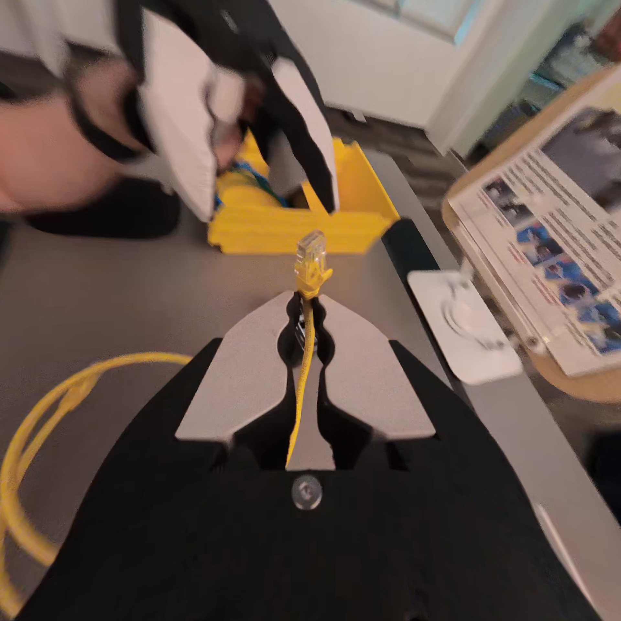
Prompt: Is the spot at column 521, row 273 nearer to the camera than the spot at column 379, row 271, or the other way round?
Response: The spot at column 521, row 273.

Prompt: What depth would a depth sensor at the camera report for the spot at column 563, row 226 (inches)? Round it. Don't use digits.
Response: Twelve inches.

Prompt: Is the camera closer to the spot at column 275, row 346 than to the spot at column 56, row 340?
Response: Yes.

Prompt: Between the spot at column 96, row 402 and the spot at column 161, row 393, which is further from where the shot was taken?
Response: The spot at column 96, row 402.

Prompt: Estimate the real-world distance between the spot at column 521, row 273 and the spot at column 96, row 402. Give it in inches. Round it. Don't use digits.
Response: Twenty inches.

